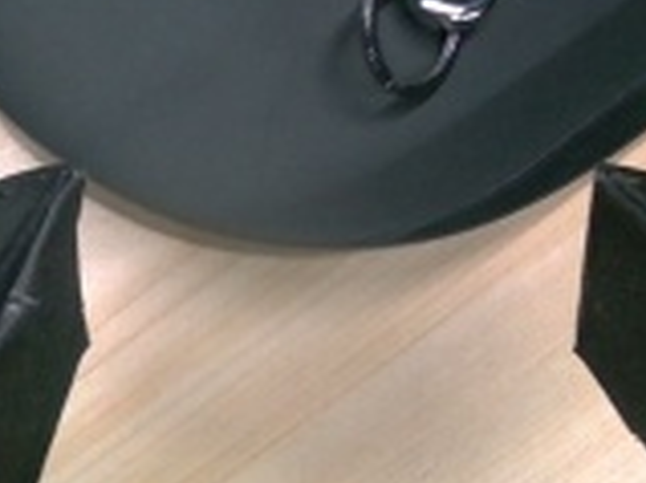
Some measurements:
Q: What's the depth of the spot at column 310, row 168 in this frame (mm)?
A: around 171 millimeters
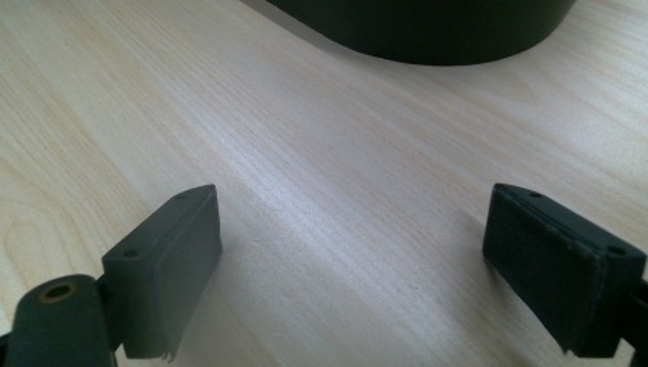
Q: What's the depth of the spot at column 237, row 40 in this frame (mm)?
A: around 148 millimeters
